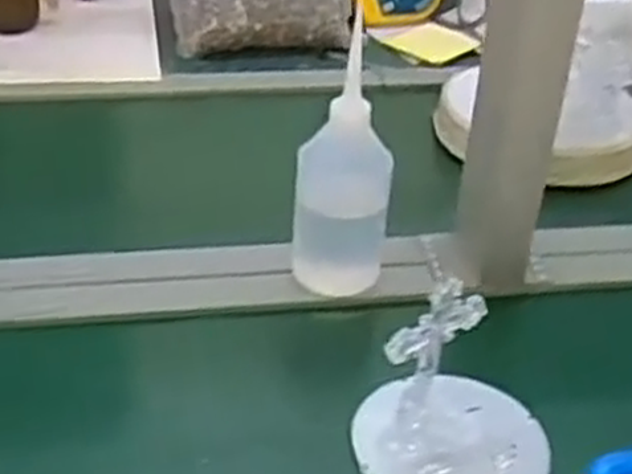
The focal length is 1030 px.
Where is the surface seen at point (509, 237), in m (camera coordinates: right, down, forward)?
(0.155, 0.001, 0.829)

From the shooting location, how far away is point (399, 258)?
921 millimetres

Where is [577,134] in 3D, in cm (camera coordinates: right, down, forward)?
(25.2, -9.9, 100.4)

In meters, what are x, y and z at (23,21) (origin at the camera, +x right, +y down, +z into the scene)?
(-0.357, -0.262, 1.263)

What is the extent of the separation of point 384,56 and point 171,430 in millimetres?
547

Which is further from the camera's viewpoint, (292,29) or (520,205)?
(292,29)

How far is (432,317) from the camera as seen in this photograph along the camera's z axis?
0.676m

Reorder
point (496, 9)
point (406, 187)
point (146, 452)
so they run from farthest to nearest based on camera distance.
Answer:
1. point (406, 187)
2. point (146, 452)
3. point (496, 9)

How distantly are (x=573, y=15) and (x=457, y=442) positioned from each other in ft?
1.008

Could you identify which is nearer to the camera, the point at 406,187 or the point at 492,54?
the point at 492,54

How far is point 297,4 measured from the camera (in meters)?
1.240

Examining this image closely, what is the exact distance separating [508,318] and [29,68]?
2.109 feet

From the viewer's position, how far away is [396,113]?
115.2 centimetres

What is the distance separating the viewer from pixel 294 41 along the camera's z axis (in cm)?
124.5

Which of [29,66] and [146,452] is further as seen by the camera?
[29,66]

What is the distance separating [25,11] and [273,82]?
0.317m

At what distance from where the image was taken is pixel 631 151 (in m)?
1.069

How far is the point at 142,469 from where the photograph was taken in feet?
3.184

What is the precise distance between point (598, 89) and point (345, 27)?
1.234 feet

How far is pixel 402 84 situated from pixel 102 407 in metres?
0.497

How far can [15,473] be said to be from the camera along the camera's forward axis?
98.7 cm

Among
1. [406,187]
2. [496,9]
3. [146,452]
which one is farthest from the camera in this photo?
[406,187]

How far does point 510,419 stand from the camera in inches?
28.15
